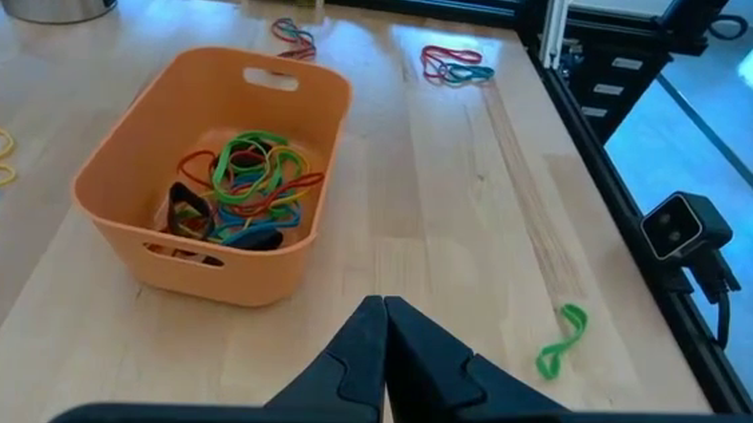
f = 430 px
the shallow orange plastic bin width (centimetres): 16.4
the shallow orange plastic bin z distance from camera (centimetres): 37.4
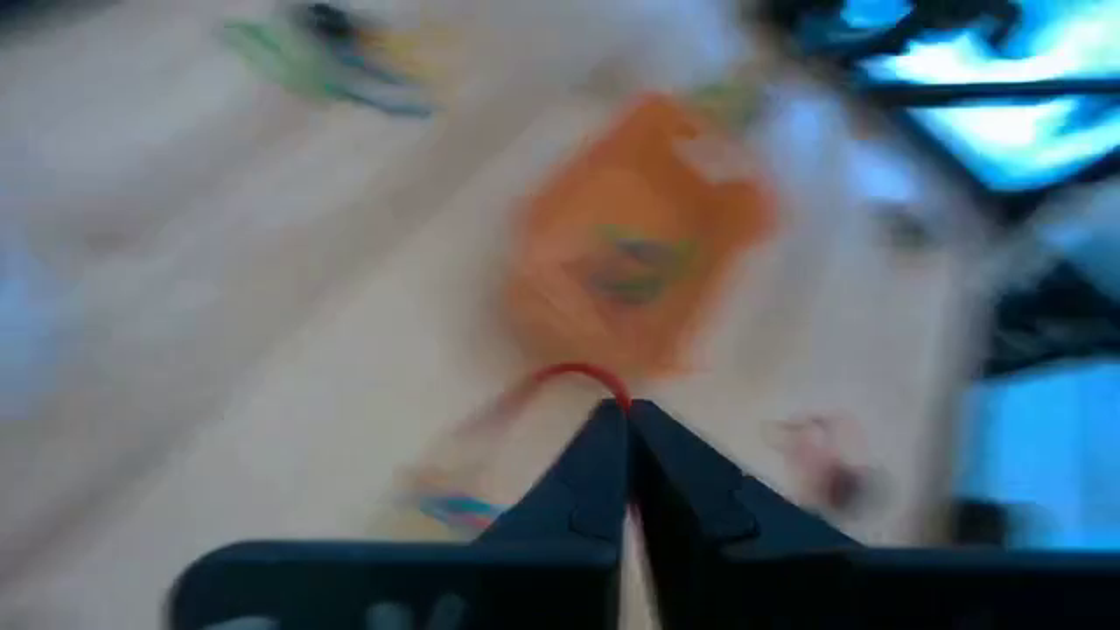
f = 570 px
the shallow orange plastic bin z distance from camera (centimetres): 45.0
